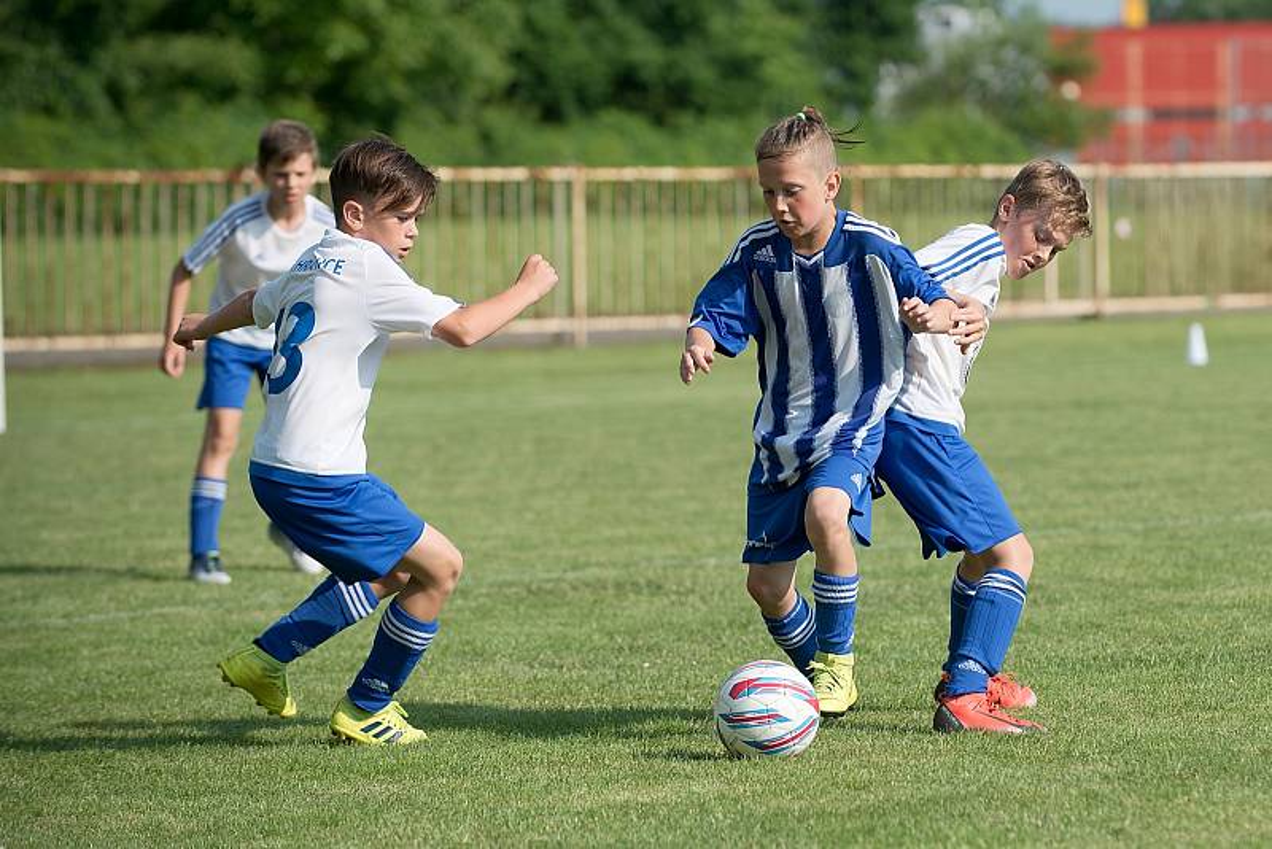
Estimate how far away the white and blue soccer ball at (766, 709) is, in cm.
1067.2
